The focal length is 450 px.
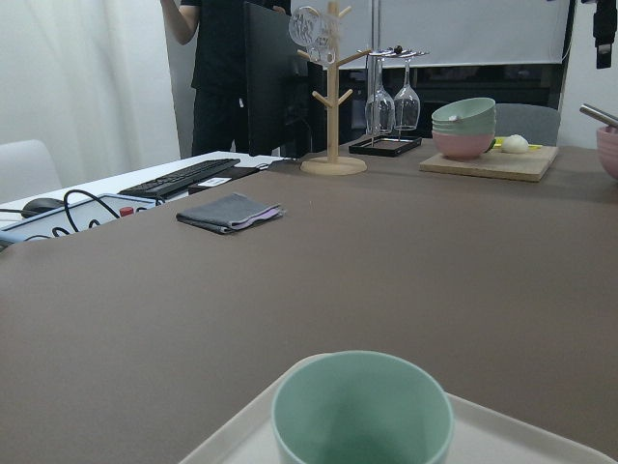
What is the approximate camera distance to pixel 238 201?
74.5 centimetres

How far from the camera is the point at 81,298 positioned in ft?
1.51

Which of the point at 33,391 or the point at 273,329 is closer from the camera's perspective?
the point at 33,391

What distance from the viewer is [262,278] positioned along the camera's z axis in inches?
19.48

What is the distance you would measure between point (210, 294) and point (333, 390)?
0.24 metres

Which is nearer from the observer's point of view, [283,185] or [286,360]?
[286,360]

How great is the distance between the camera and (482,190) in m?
0.80

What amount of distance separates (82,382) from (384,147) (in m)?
0.98

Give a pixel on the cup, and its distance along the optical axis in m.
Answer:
(363, 410), 0.254 m

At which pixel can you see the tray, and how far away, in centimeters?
[521, 435], 27.4 centimeters

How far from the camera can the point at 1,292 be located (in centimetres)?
47.8

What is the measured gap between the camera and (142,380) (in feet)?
1.10

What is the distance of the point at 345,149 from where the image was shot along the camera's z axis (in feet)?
4.03

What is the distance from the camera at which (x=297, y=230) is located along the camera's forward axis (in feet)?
2.08

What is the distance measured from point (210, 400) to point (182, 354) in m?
0.07

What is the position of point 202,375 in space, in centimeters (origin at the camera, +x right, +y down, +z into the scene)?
(-8.1, 10.6, 34.0)

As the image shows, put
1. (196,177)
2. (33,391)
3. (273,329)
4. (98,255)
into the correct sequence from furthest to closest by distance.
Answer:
(196,177), (98,255), (273,329), (33,391)

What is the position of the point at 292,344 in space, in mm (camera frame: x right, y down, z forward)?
(-15, 92, 375)

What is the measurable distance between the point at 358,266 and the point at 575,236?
0.30 meters
